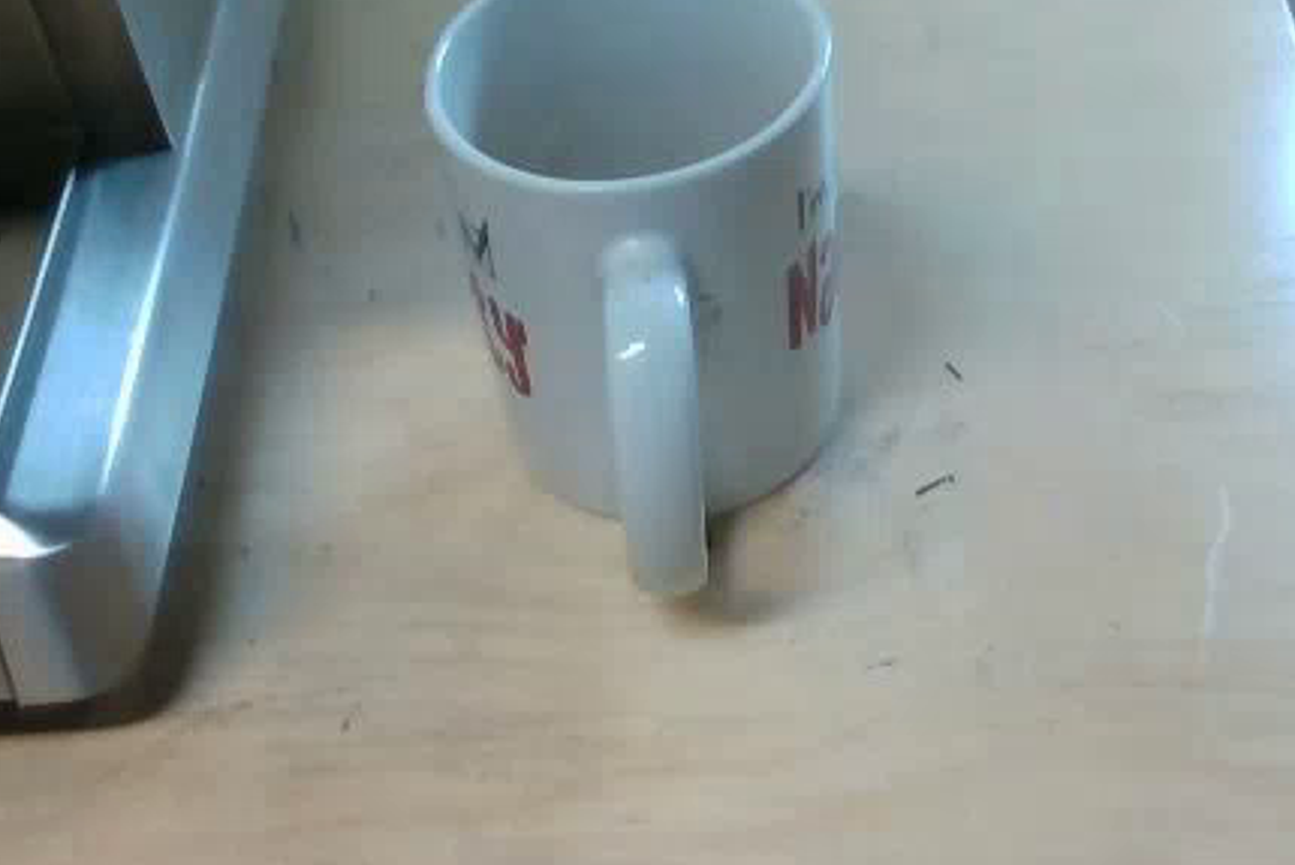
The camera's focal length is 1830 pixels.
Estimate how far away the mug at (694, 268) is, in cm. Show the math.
Real size ≈ 7.7 cm
Opposite edges: (467, 275), (834, 264)
Size in the image = √((834 - 467)² + (275 - 264)²) = 367 px
Depth = focal length · real size / size in the image = 1830 · 7.7 / 367 = 38.4 cm
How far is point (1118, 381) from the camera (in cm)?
43.1
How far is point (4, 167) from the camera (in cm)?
43.1
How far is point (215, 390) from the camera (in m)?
0.463
